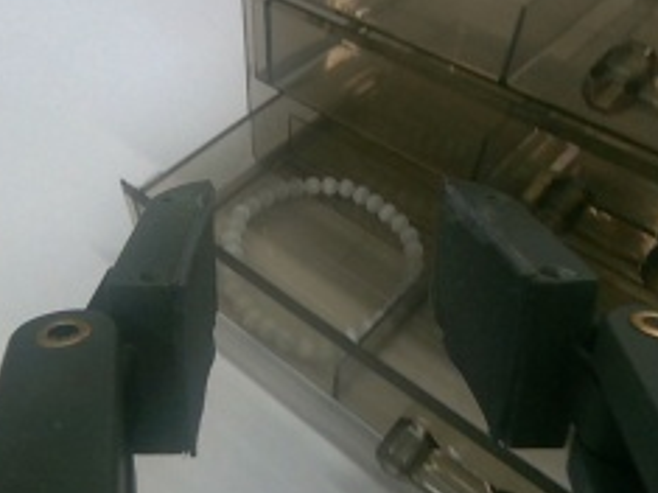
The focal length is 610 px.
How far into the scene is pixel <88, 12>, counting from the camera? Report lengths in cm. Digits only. 29.3
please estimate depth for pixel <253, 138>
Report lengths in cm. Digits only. 20.0
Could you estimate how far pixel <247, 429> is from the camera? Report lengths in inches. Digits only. 6.3
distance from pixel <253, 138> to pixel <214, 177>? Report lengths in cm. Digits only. 1.9
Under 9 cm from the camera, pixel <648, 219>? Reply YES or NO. NO
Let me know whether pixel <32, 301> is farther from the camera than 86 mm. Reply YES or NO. YES
